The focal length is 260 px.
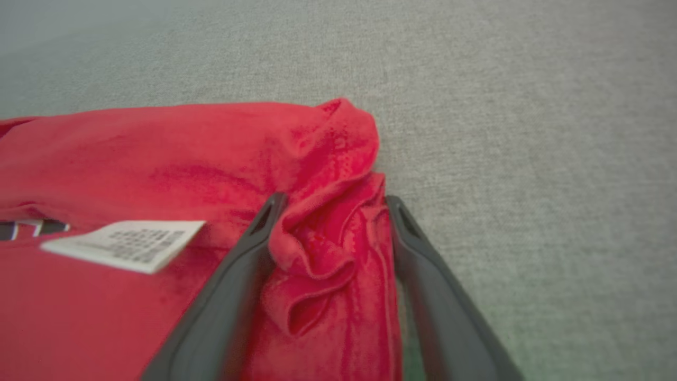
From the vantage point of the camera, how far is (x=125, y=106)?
15.2cm

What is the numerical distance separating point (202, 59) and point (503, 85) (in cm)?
17.7

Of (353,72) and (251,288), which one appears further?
(353,72)

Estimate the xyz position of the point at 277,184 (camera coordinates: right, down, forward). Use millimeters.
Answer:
(-24, -1, 103)

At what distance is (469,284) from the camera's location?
0.079 m

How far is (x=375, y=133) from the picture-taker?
10.5cm

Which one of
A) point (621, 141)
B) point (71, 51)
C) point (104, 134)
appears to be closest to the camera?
point (621, 141)

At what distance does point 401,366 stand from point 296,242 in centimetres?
4.8

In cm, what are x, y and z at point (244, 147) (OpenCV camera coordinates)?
(-3.9, -1.6, 10.7)

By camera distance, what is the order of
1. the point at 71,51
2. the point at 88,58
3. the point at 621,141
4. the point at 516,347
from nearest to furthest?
the point at 516,347 < the point at 621,141 < the point at 88,58 < the point at 71,51

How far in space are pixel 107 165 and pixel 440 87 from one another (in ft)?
0.518

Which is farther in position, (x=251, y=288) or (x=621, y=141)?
(x=621, y=141)

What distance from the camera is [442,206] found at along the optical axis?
0.093 m

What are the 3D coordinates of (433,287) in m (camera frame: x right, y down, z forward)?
(0.025, 0.026, 0.067)

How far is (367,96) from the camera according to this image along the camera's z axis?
0.125 meters

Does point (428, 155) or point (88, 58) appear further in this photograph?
point (88, 58)

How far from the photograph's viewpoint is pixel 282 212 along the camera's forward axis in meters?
0.094

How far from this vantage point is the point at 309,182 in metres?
0.102

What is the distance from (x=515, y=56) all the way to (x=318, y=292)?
144mm

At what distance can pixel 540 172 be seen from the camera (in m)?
0.094

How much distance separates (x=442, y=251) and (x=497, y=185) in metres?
0.033

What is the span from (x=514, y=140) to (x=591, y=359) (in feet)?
0.248

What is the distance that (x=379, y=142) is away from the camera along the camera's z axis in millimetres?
110
